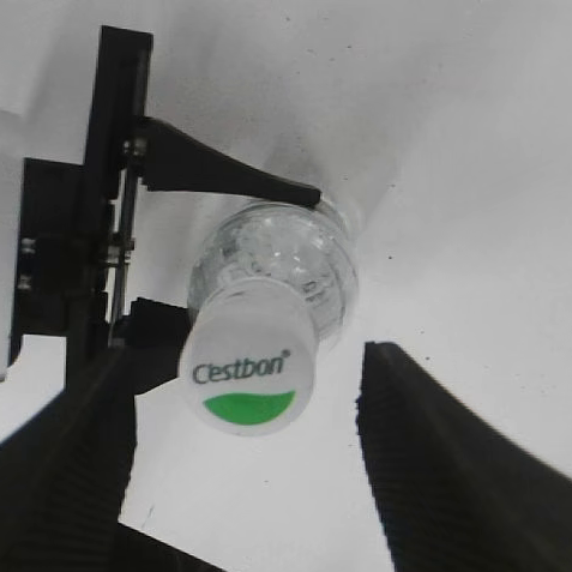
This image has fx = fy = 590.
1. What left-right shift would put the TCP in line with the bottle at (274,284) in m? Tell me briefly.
0.007 m to the right, roughly.
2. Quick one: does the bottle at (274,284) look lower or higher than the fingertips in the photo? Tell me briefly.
The bottle at (274,284) is higher in the photo.
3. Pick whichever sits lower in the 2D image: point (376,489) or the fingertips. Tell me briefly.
Point (376,489) is lower in the 2D image.
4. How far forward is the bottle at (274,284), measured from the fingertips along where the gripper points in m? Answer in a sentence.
The bottle at (274,284) is 0.032 m ahead.
